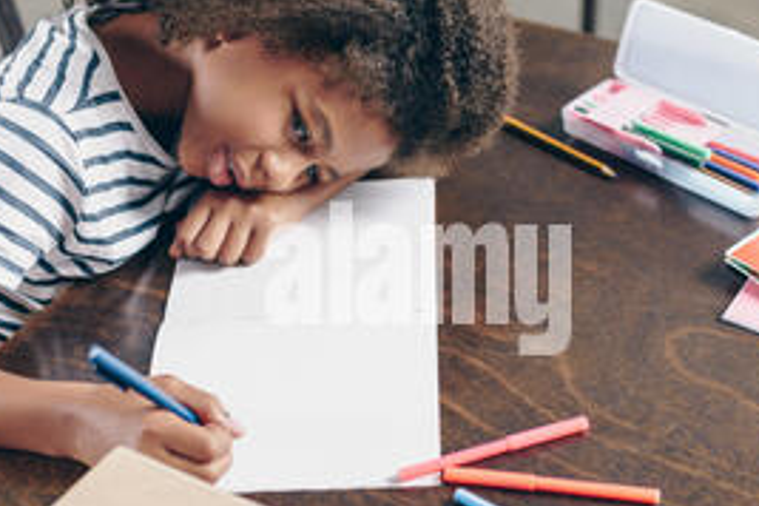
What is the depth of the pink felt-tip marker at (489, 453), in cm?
72.1
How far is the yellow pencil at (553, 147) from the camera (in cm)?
100.5
